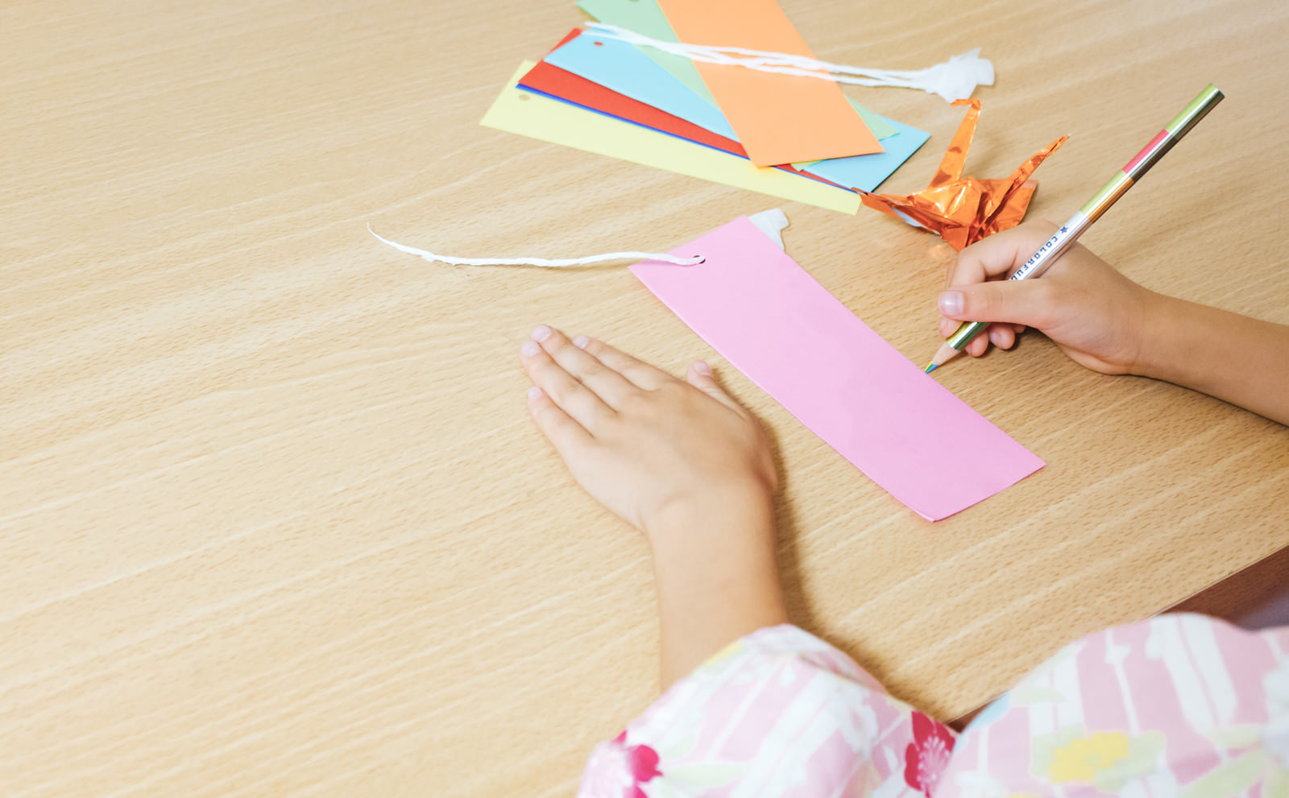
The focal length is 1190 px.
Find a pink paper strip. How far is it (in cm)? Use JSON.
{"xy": [835, 371], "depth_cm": 44.0}
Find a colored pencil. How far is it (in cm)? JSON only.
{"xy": [1089, 212], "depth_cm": 43.8}
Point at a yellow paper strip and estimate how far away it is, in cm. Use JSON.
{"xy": [650, 148], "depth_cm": 50.6}
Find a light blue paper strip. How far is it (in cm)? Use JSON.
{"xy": [704, 113], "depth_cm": 51.8}
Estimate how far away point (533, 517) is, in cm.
39.6
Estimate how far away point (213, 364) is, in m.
0.43
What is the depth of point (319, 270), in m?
0.46
